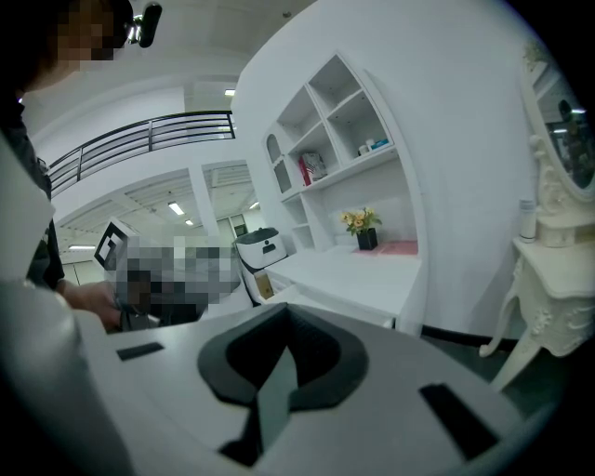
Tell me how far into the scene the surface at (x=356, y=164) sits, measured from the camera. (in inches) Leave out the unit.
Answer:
24.9
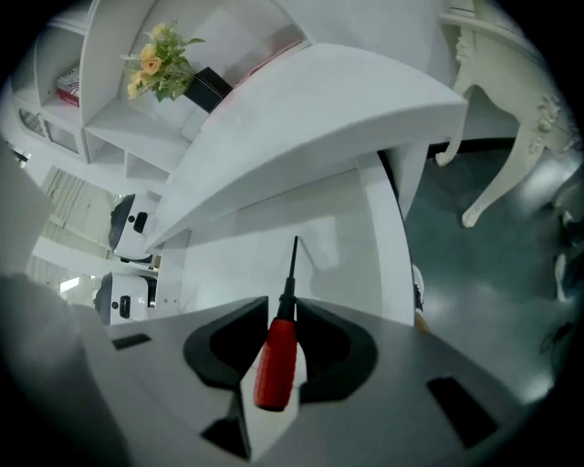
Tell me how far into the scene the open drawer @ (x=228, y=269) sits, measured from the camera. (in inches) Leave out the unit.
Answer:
10.1
